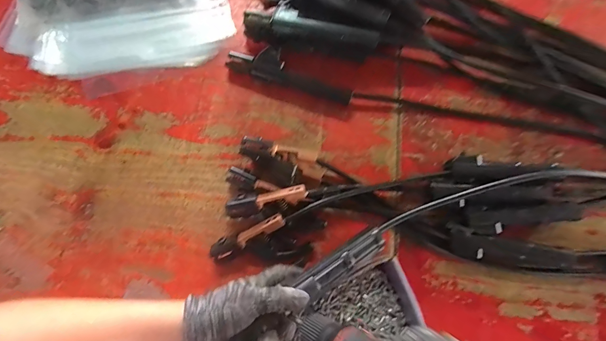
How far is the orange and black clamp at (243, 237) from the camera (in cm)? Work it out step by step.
Edges: (210, 255), (285, 222)
Real span ≈ 10.8 cm
Span in pixels = sqrt((285 - 210)^2 + (255 - 222)^2) = 82 px
Focal length ≈ 320 px
Depth = focal length * real span / span in pixels = 320 * 10.8 / 82 = 42.1 cm
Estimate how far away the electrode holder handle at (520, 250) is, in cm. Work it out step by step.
Edges: (449, 239), (574, 270)
Real span ≈ 16.9 cm
Span in pixels = sqrt((574 - 449)^2 + (270 - 239)^2) = 129 px
Depth = focal length * real span / span in pixels = 320 * 16.9 / 129 = 41.9 cm
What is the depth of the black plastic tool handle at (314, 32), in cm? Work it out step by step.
Edges: (243, 21), (383, 42)
Real span ≈ 21.7 cm
Span in pixels = sqrt((383 - 243)^2 + (42 - 21)^2) = 142 px
Depth = focal length * real span / span in pixels = 320 * 21.7 / 142 = 48.9 cm
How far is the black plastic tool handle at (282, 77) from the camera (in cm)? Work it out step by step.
Edges: (229, 52), (353, 94)
Real span ≈ 20.2 cm
Span in pixels = sqrt((353 - 229)^2 + (94 - 52)^2) = 131 px
Depth = focal length * real span / span in pixels = 320 * 20.2 / 131 = 49.3 cm
